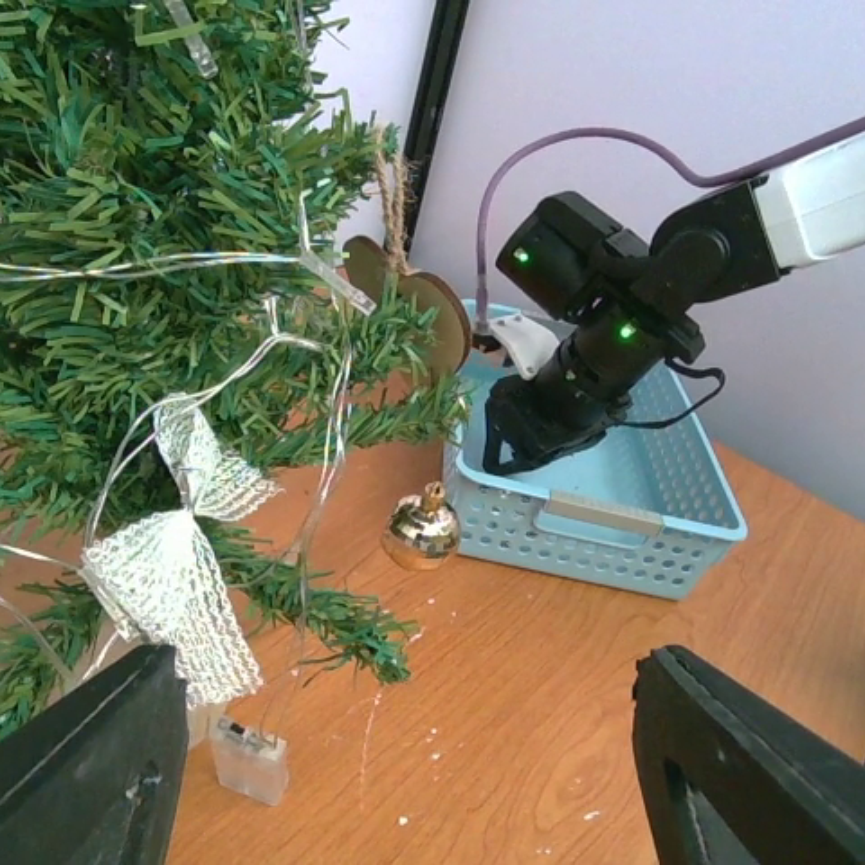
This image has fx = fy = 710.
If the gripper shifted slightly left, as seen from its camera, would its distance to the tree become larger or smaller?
Smaller
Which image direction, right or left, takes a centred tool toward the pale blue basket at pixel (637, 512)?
Right
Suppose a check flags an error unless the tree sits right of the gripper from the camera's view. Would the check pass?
No
